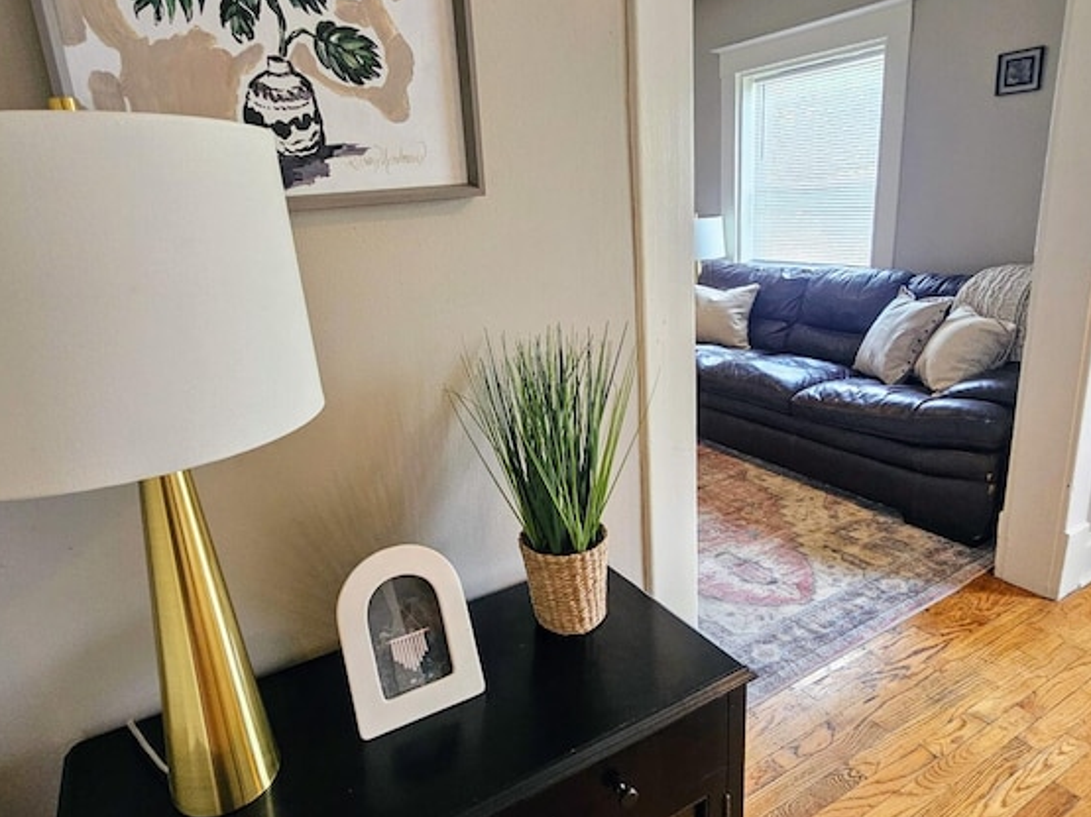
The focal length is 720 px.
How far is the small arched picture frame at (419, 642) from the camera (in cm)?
91.5
